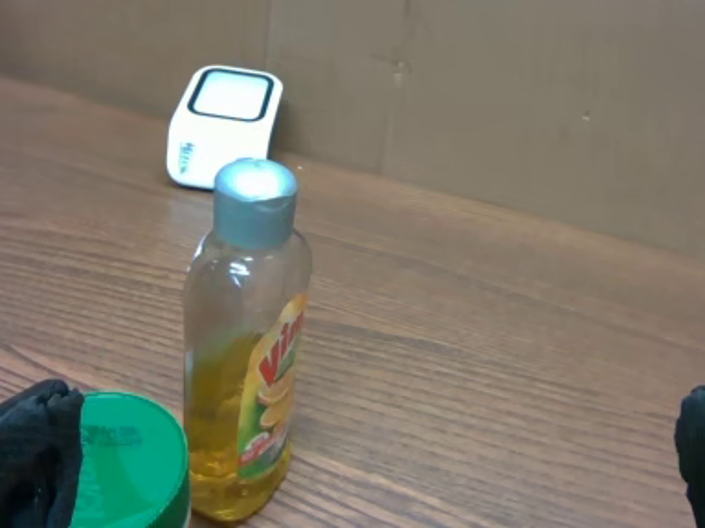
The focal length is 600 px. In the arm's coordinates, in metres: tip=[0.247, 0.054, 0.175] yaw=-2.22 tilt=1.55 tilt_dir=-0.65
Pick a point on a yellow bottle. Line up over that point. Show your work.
Yellow bottle: pixel (254, 259)
Spot straight below the gripper: below the picture
Error right in the picture ≈ -0.044 m
Error up in the picture ≈ 0.120 m
Picture right, in the arm's axes = (cos(yaw), sin(yaw)) = (cos(-2.22), sin(-2.22)) = (-0.605, -0.797)
Picture up, in the arm's axes = (-sin(yaw), cos(yaw)) = (0.797, -0.605)
Move = error right * picture right + error up * picture up = -0.044 * (-0.605, -0.797) + 0.120 * (0.797, -0.605) = (0.122, -0.038) m
Target = tip + move = (0.247, 0.054) + (0.122, -0.038) = (0.369, 0.016) m
Length of the move = sqrt(0.122^2 + (-0.038)^2) = 0.128 m
Lined up already (within 0.02 m)? 0.128 >= 0.02, so no
